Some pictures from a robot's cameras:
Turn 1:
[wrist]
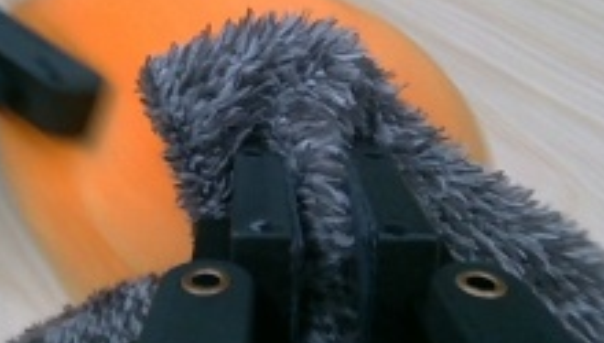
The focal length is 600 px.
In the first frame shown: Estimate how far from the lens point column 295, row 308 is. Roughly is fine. ~8 cm
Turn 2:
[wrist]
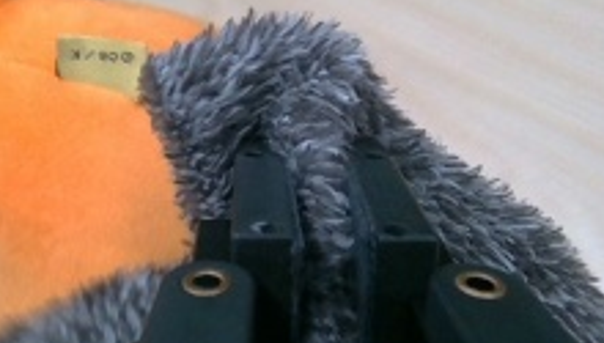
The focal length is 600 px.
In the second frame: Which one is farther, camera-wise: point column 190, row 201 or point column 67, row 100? point column 67, row 100
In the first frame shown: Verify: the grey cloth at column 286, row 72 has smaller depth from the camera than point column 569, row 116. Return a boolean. true
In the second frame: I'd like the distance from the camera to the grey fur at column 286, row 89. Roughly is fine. ~10 cm
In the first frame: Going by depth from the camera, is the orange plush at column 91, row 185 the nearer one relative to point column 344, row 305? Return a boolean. false
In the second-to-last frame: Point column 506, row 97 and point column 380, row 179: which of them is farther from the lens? point column 506, row 97
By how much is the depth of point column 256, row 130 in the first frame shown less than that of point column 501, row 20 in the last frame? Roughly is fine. 20 cm
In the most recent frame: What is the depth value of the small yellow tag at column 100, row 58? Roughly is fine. ~12 cm
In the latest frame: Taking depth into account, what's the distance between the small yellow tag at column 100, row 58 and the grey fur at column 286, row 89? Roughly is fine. ~4 cm
